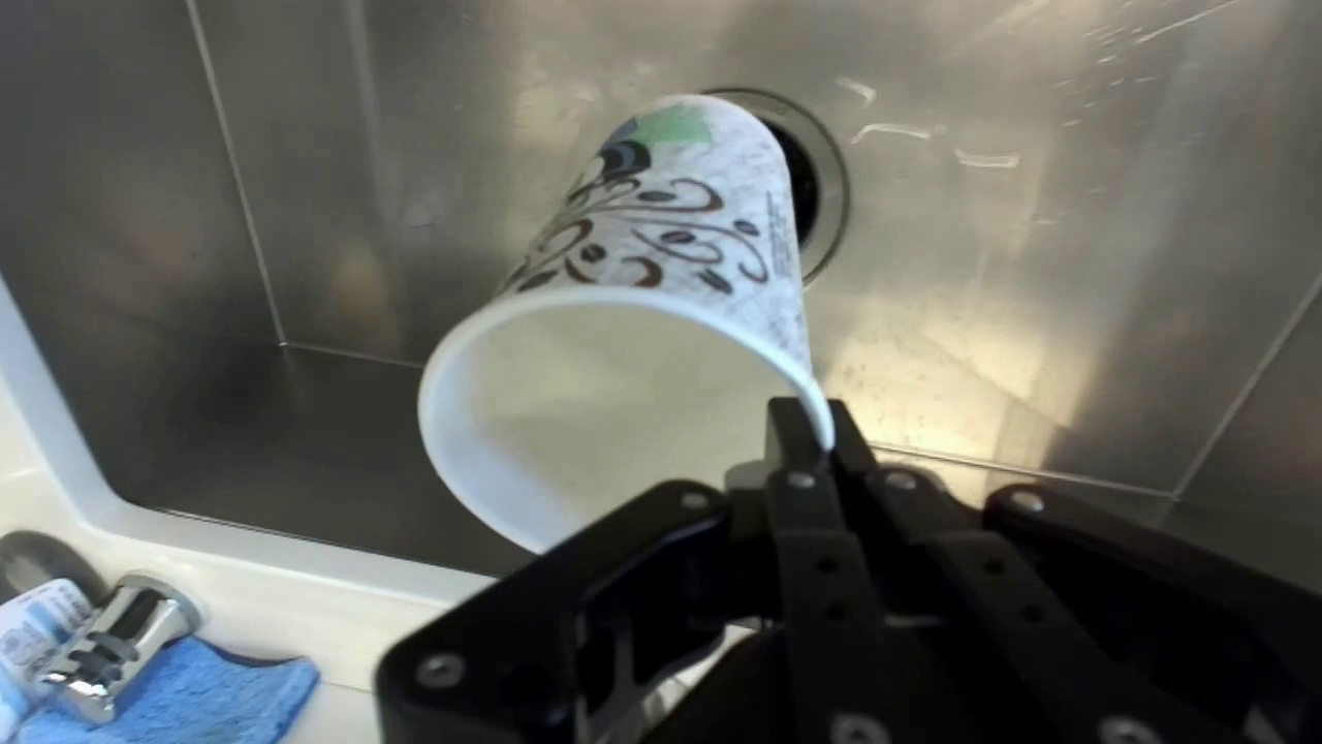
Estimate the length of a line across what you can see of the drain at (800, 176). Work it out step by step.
True size ≈ 8.8 cm
Opposite edges: (757, 91), (836, 246)
Apparent size = sqrt((836 - 757)^2 + (246 - 91)^2) = 174 px
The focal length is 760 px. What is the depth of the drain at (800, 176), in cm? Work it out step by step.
Distance from the camera = focal length * true size / apparent size = 760 * 8.8 / 174 = 38.4 cm
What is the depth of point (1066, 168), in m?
0.352
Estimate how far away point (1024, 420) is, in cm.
43.2
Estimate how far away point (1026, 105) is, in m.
0.340
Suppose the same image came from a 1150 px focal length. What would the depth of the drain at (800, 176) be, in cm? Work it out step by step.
Distance from the camera = focal length * true size / apparent size = 1150 * 8.8 / 174 = 58.2 cm
